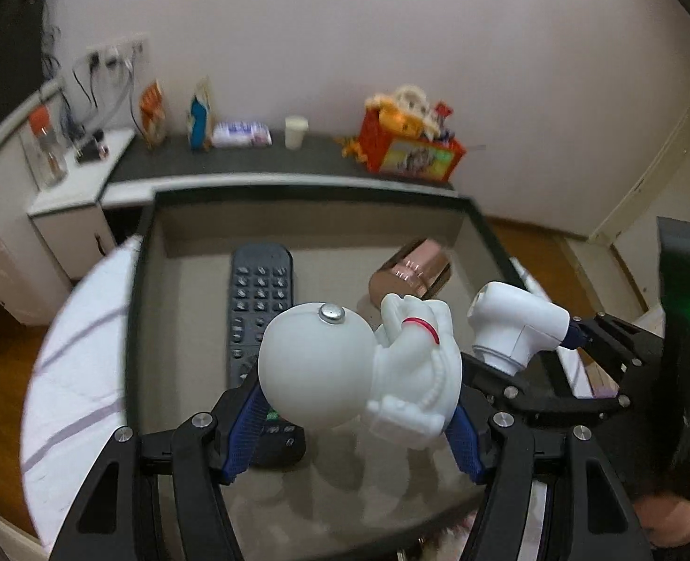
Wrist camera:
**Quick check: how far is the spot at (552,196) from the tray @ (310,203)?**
Approximately 204.8 cm.

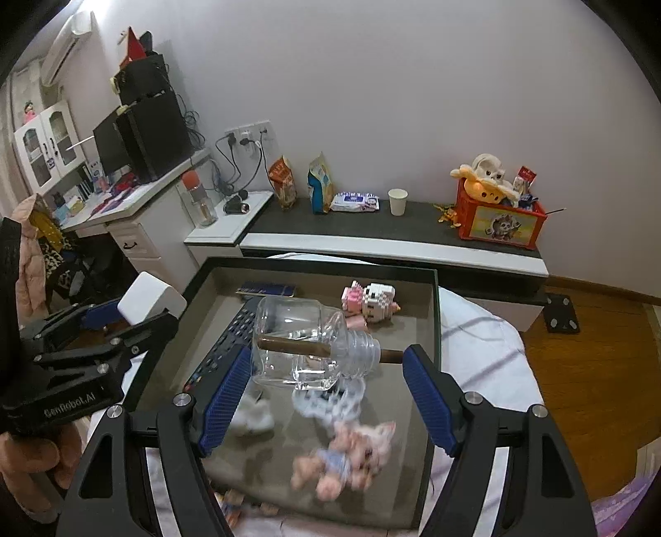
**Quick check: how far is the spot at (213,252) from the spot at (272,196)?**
Approximately 39.3 cm.

